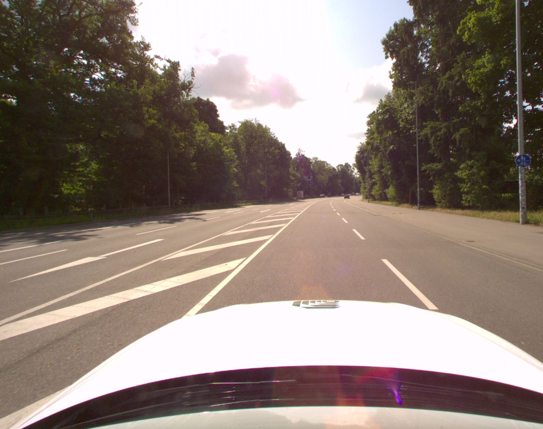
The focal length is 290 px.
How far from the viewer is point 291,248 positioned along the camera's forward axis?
826 cm

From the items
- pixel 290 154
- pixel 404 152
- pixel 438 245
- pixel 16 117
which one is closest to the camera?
pixel 438 245

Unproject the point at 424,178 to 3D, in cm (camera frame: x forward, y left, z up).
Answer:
(2738, -1587, 356)

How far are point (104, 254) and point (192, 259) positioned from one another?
270 cm

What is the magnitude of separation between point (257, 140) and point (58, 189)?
4469 centimetres

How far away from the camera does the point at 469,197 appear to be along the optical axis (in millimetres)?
18607

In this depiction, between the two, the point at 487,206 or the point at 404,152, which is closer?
the point at 487,206

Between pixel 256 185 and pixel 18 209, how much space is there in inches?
1619

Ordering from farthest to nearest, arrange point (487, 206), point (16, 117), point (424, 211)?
point (16, 117) → point (424, 211) → point (487, 206)

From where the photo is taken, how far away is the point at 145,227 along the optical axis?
1455 cm

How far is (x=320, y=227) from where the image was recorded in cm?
1301

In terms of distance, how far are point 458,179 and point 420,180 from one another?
706cm

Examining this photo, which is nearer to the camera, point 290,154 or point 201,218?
point 201,218

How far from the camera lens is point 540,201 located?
15401 millimetres

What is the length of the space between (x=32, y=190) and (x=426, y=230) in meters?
26.0

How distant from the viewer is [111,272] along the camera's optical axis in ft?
20.8

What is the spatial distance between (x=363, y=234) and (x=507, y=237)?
4.80 m

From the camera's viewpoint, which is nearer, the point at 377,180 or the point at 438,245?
the point at 438,245

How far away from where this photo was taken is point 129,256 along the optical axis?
25.7 feet

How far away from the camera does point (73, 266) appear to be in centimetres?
682

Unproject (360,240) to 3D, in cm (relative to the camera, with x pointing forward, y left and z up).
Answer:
(910, -293, -85)

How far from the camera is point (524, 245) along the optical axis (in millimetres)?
7306

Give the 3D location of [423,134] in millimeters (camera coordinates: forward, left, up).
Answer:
(22973, -13322, 6843)
